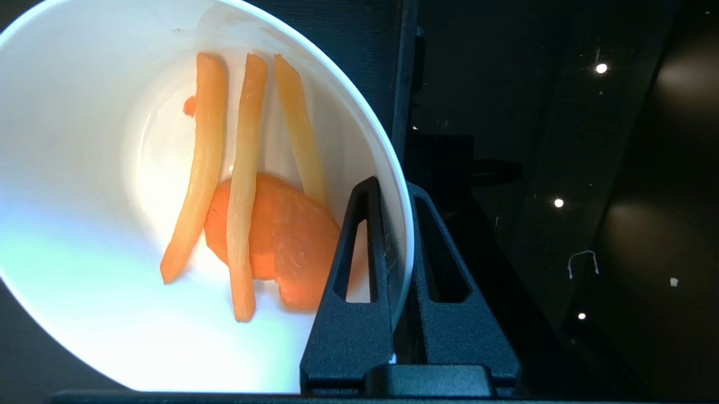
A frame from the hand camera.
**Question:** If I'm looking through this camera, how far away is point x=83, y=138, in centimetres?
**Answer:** 15.4 cm

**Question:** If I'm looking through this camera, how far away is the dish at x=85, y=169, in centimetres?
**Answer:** 15.6 cm

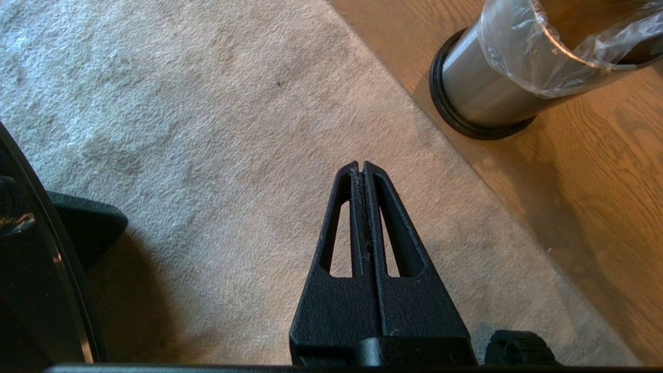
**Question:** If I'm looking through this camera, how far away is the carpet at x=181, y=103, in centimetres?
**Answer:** 66.8 cm

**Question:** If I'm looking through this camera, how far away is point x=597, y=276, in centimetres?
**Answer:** 66.9 cm

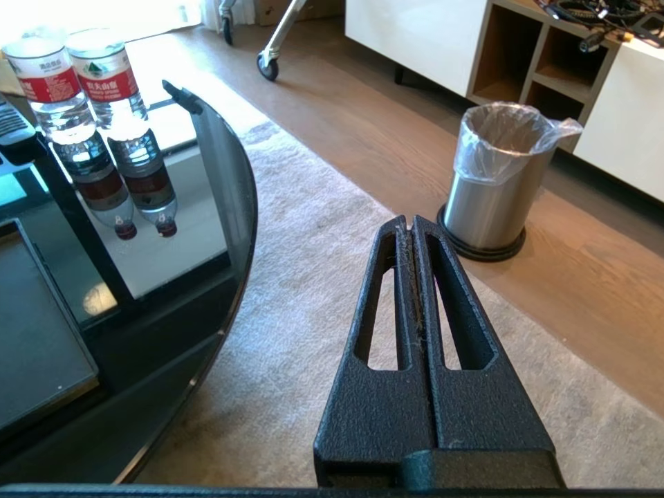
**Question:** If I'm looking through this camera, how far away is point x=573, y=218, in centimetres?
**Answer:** 118.7 cm

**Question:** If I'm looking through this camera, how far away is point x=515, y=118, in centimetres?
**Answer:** 100.0 cm

